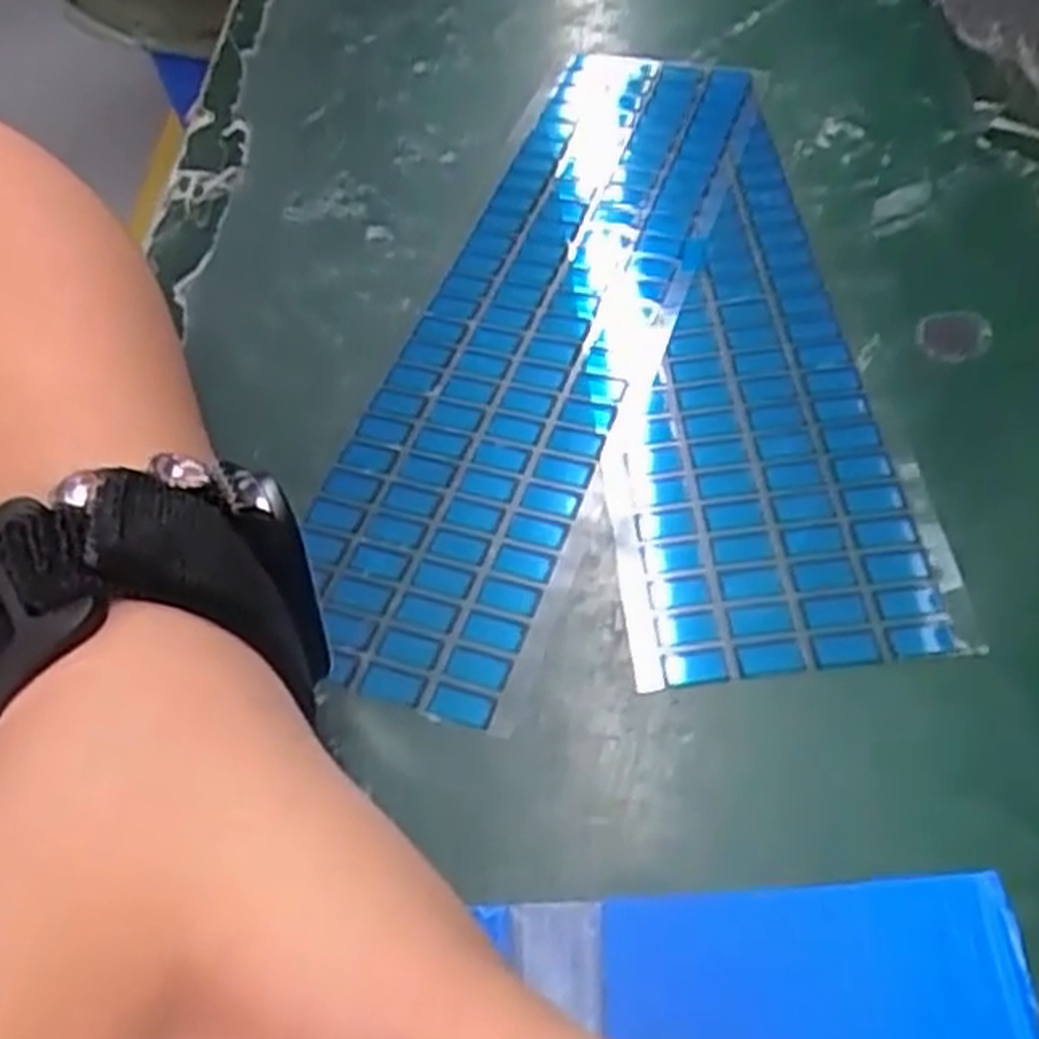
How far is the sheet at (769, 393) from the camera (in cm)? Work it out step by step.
Edge pixels: (748, 91), (937, 654)
Real size ≈ 16.3 cm
Size in pixels = √((937 − 748)² + (654 − 91)²) = 594 px
Focal length ≈ 1040 px
Depth = focal length × real size / size in pixels = 1040 × 16.3 / 594 = 28.5 cm
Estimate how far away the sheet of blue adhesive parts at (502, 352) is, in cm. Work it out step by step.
Edge pixels: (628, 62), (368, 696)
Real size ≈ 19.0 cm
Size in pixels = √((628 − 368)² + (696 − 62)²) = 685 px
Depth = focal length × real size / size in pixels = 1040 × 19.0 / 685 = 28.8 cm
